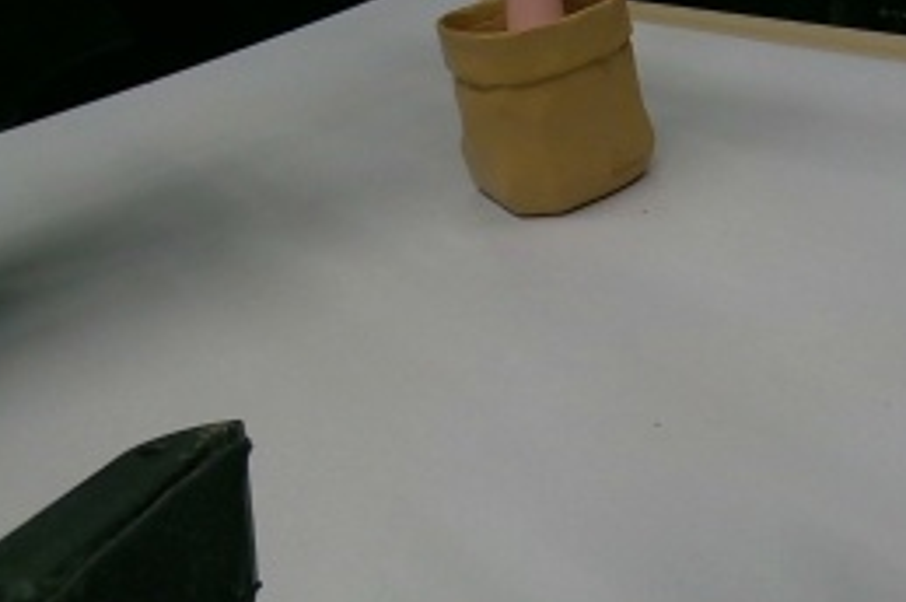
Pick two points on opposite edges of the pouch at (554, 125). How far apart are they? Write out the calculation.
Real span ≈ 7.1 cm
Endpoints: (535, 30), (571, 208)
Span in pixels = √((571 − 535)² + (208 − 30)²) = 182 px
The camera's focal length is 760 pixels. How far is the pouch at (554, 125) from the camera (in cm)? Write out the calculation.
Distance = focal length × real span ÷ span in pixels = 760 × 7.1 ÷ 182 = 29.6 cm
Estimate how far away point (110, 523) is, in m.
0.067
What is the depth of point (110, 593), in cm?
6.4
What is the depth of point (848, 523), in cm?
18.6
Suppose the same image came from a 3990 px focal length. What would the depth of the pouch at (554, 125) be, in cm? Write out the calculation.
Distance = focal length × real span ÷ span in pixels = 3990 × 7.1 ÷ 182 = 155.7 cm
